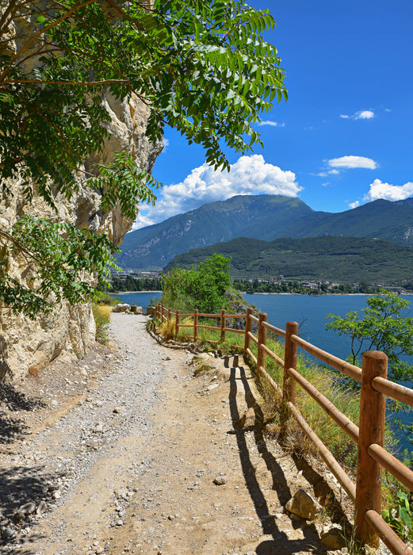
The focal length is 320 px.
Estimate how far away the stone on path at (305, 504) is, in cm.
259.0
